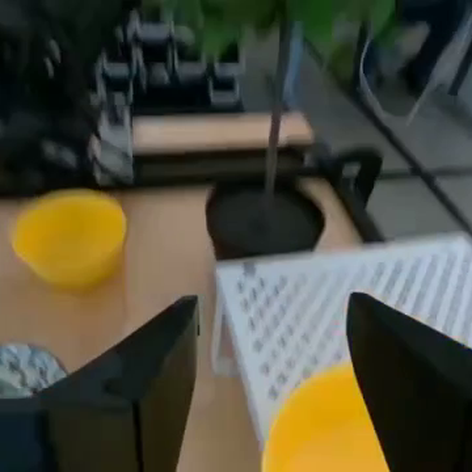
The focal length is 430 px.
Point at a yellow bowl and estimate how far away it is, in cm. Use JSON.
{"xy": [71, 227], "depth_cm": 49.7}
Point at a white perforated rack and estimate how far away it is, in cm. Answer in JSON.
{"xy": [432, 275], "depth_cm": 32.6}
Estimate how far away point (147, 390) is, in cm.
6.2
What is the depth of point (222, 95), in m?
2.275
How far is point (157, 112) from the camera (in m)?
2.254
